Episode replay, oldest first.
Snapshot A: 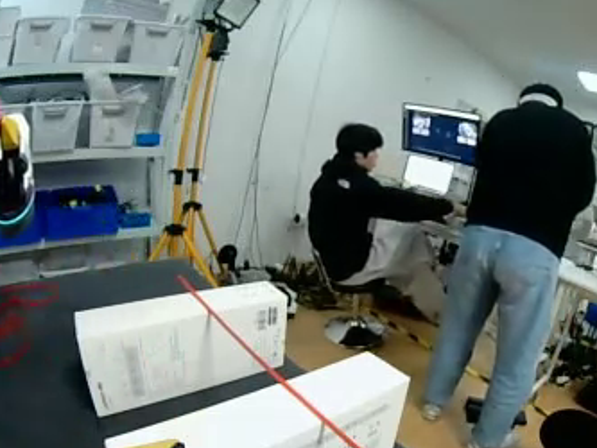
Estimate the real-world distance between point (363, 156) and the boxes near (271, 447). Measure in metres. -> 1.65 m.
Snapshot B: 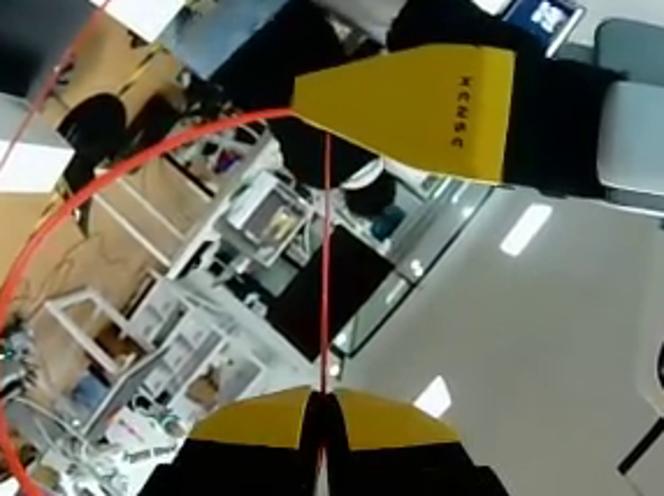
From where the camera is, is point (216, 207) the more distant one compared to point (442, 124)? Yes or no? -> Yes.
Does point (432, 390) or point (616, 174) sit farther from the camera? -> Point (432, 390).
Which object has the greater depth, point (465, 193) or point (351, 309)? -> Point (465, 193).
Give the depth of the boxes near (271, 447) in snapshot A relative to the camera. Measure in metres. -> 0.24 m.
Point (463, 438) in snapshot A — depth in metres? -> 1.32 m.
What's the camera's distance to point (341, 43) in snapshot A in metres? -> 2.98 m.
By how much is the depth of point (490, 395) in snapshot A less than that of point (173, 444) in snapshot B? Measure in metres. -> 1.41 m.
